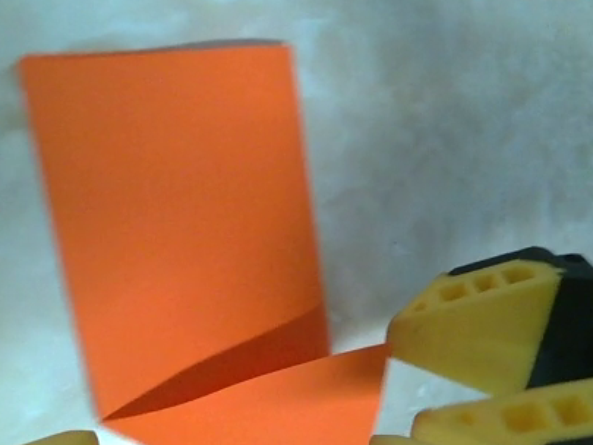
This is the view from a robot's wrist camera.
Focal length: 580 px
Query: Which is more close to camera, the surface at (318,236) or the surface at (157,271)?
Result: The surface at (157,271)
